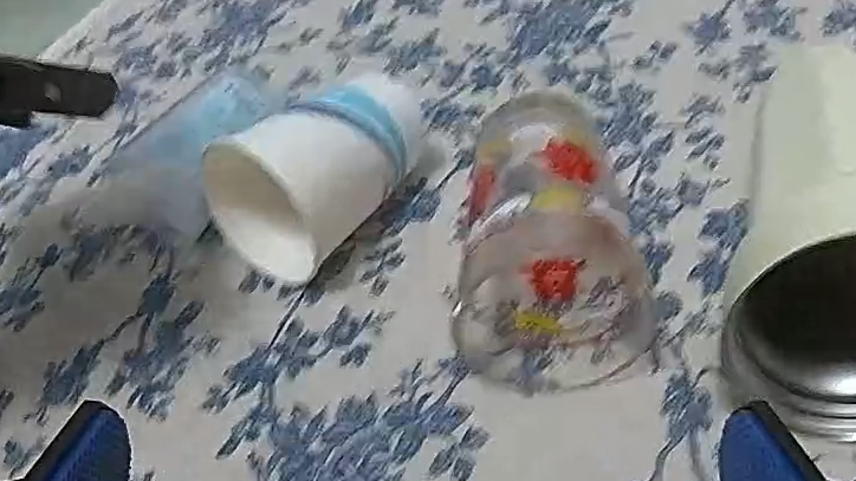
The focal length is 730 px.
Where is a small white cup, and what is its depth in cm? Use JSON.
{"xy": [286, 187], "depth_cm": 27.0}
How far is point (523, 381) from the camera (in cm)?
25.2
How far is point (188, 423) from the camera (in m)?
0.263
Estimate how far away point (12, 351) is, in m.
0.309
